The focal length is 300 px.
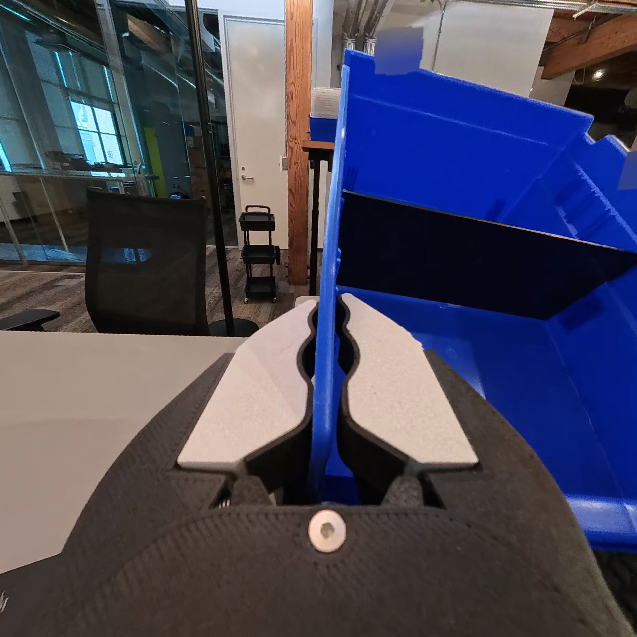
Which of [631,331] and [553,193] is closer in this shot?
[631,331]

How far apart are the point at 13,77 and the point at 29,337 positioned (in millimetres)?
5974

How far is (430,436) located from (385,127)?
0.266 m

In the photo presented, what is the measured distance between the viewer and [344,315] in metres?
0.112

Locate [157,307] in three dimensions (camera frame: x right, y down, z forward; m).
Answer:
(-0.523, -0.037, 1.002)

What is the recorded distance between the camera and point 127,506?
5.7 centimetres

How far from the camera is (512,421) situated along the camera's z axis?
7.25 inches

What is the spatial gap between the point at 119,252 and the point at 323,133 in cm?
113.7

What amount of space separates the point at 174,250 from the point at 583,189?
0.990 metres

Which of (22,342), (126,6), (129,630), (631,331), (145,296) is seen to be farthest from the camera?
(126,6)

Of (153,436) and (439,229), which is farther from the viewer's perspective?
(439,229)

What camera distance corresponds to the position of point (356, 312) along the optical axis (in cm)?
11.1

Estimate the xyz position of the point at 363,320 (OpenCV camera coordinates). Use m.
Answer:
(0.017, 0.001, 0.107)

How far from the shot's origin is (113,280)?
1024 mm

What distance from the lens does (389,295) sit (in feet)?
0.745

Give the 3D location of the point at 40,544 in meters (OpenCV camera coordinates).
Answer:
(-0.324, 0.264, 0.358)

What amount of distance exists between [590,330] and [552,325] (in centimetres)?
2.7

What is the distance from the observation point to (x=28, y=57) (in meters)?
4.234

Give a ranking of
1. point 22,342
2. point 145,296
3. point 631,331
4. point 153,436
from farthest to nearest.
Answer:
point 145,296
point 22,342
point 631,331
point 153,436

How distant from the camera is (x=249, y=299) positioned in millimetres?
2688

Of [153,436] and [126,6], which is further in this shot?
[126,6]

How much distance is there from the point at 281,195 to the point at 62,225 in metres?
2.893

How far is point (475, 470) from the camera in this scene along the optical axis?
60 millimetres
